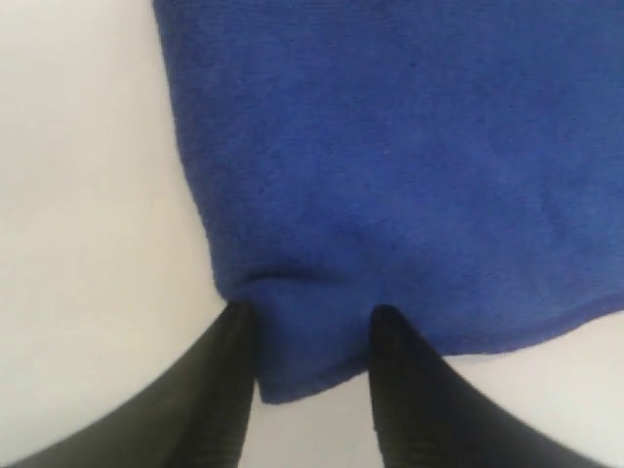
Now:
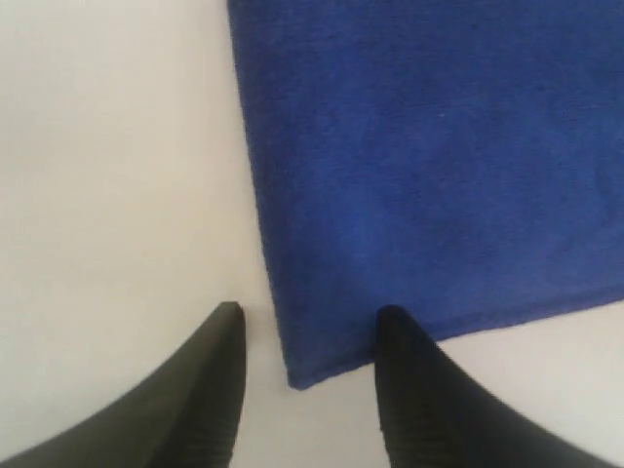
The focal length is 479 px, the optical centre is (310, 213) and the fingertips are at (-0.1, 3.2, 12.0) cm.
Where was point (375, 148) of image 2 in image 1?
[324, 186]
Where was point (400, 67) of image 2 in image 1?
[343, 107]
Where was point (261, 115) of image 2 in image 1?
[200, 162]
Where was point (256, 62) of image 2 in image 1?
[193, 109]
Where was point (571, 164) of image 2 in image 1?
[518, 191]
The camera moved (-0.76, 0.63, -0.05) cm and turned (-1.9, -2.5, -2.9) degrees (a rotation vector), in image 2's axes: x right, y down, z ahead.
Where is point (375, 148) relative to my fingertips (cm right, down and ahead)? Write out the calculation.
Same point in image 1: (324, 186)
Lens distortion: small
With the camera's turn undone = (324, 186) rotated by (1.9, 2.5, 2.9) degrees = (347, 171)
Disparity in x = 347 − 375 = -28 px
Pixels from centre = 347 − 310 = 37 px
Depth = (focal length × move right − pixels from centre × move ahead) ÷ disparity = (479 × (-0.76) − 37 × (-0.05)) ÷ (-28) = (-364.04 − (-1.85)) ÷ (-28) = -362.19 ÷ (-28) = 12.9 cm
Right of the camera = (x − centre x) × depth ÷ focal length = (375 − 310) × 12.9 ÷ 479 = 1.8 cm
Down from the camera = (y − centre y) × depth ÷ focal length = (148 − 213) × 12.9 ÷ 479 = -1.8 cm
From the fingertips = (right, down, depth) − fingertips = (1.8, -1.8, 12.9) − (-0.1, 3.2, 12.0) = (1.9, -5.0, 0.9) cm
Would closing now pinch that exact spot? no
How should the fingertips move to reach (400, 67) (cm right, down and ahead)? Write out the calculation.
Same point in image 1: (343, 107)
Lens distortion: small
With the camera's turn undone = (343, 107) rotated by (1.9, 2.5, 2.9) degrees = (370, 92)
Disparity in x = 370 − 400 = -30 px
Pixels from centre = 370 − 310 = 60 px
Depth = (focal length × move right − pixels from centre × move ahead) ÷ disparity = (479 × (-0.76) − 60 × (-0.05)) ÷ (-30) = (-364.04 − (-3)) ÷ (-30) = -361.04 ÷ (-30) = 12.0 cm
Right of the camera = (x − centre x) × depth ÷ focal length = (400 − 310) × 12.0 ÷ 479 = 2.3 cm
Down from the camera = (y − centre y) × depth ÷ focal length = (67 − 213) × 12.0 ÷ 479 = -3.7 cm
From the fingertips = (right, down, depth) − fingertips = (2.3, -3.7, 12.0) − (-0.1, 3.2, 12.0) = (2.4, -6.9, 0.0) cm
Would closing now pinch that exact spot? no
